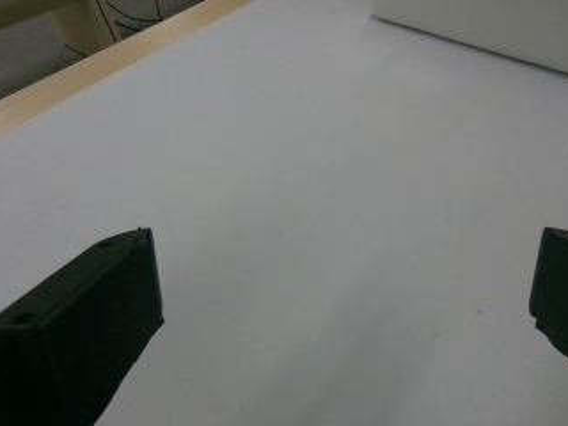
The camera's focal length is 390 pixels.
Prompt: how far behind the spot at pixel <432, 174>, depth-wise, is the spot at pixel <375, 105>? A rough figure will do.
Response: 2in.

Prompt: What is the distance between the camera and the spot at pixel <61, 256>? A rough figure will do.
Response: 9in.

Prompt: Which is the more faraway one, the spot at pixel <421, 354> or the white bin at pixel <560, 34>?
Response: The white bin at pixel <560, 34>.

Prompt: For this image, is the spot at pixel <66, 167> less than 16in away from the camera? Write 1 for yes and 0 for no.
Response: 1

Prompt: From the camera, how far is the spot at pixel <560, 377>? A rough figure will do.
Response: 6in.

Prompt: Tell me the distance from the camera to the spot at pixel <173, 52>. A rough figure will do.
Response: 15in.

